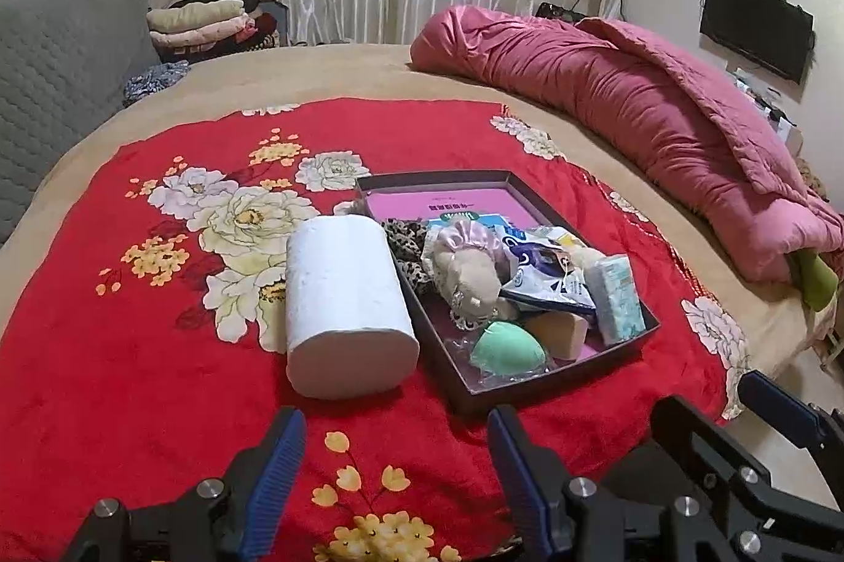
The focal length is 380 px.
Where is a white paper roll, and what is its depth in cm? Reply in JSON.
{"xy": [350, 331], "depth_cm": 23.0}
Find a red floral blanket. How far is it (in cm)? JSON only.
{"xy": [138, 364], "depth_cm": 27.5}
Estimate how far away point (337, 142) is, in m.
0.584
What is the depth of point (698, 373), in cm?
31.4
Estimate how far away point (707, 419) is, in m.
0.092
